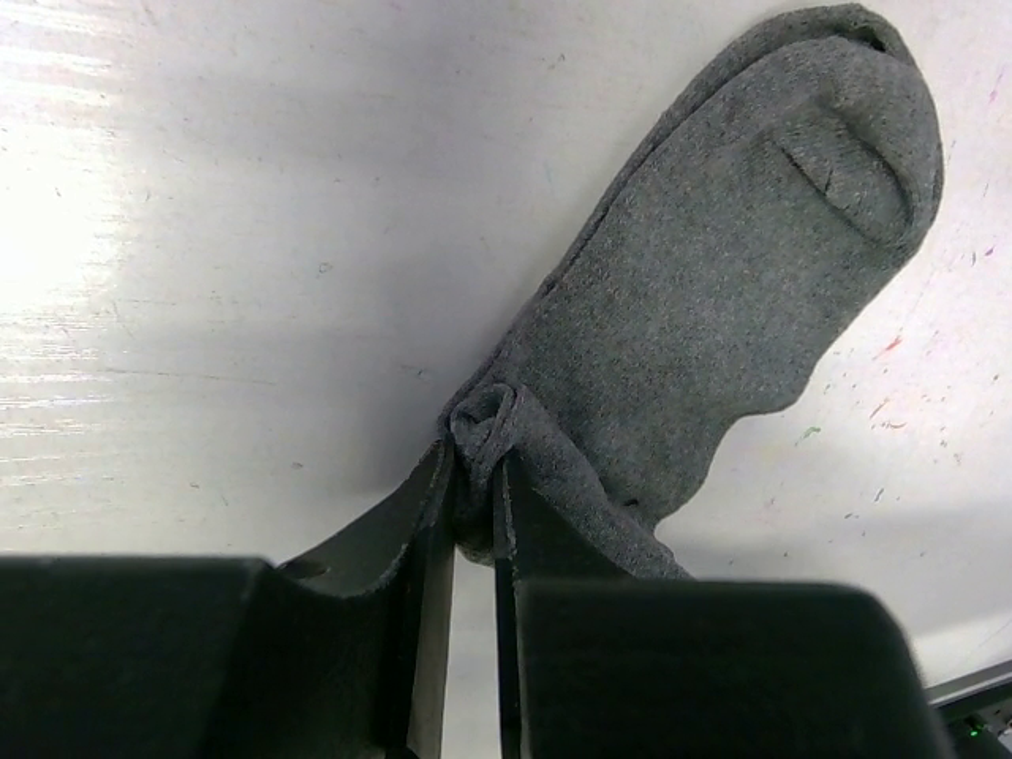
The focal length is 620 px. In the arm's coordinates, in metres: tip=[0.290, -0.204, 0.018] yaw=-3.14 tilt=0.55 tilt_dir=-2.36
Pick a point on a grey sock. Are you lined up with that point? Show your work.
Grey sock: pixel (778, 196)
Spot straight below the gripper: (463, 433)
Offset right in the picture ≈ 0.080 m
Offset up in the picture ≈ 0.055 m
Picture right, in the arm's axes = (cos(yaw), sin(yaw)) = (cos(-3.14), sin(-3.14)) = (-1.000, -0.002)
Picture up, in the arm's axes = (-sin(yaw), cos(yaw)) = (0.002, -1.000)
Move = offset right · picture right + offset up · picture up = 0.080 · (-1.000, -0.002) + 0.055 · (0.002, -1.000) = (-0.080, -0.055) m
New position = tip + move = (0.290, -0.204) + (-0.080, -0.055) = (0.210, -0.259) m
Distance to move = √((-0.080)² + (-0.055)²) = 0.097 m
Lined up (within 0.02 m)? 0.097 ≥ 0.02, so no
